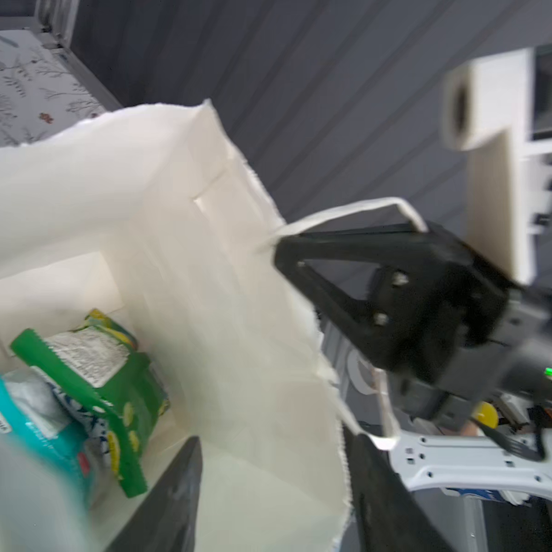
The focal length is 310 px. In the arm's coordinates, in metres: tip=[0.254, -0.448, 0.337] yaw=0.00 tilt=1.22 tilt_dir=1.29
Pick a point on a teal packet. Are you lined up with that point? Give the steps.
Teal packet: at (25, 415)
Where the gripper would land if lowered straight down: (68, 511)
Offset right in the image: about -0.064 m
Offset up in the image: about 0.042 m
Image right, in the arm's axes = (cos(yaw), sin(yaw)) = (cos(0.00), sin(0.00)) = (1.000, 0.000)
Image up, in the arm's axes = (-sin(yaw), cos(yaw)) = (0.000, 1.000)
Move = offset right * image right + offset up * image up = -0.064 * (1.000, 0.000) + 0.042 * (0.000, 1.000) = (-0.064, 0.042) m
Goal = tip + move = (0.254, -0.448) + (-0.064, 0.042) = (0.190, -0.406) m
Length of the move = sqrt((-0.064)^2 + 0.042^2) = 0.077 m
Lined up (within 0.02 m)? 0.077 >= 0.02, so no
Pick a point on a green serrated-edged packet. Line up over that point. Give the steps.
Green serrated-edged packet: at (102, 363)
Where the gripper would land if lowered straight down: (68, 511)
Offset right in the image: about -0.029 m, ignoring height (the point only appears right of the landing spot because of the viewpoint)
Offset up in the image: about 0.085 m
Image right, in the arm's axes = (cos(yaw), sin(yaw)) = (cos(0.00), sin(0.00)) = (1.000, 0.000)
Image up, in the arm's axes = (-sin(yaw), cos(yaw)) = (0.000, 1.000)
Move = offset right * image right + offset up * image up = -0.029 * (1.000, 0.000) + 0.085 * (0.000, 1.000) = (-0.029, 0.085) m
Goal = tip + move = (0.254, -0.448) + (-0.029, 0.085) = (0.225, -0.363) m
Length of the move = sqrt((-0.029)^2 + 0.085^2) = 0.090 m
Lined up already (within 0.02 m)? 0.090 >= 0.02, so no
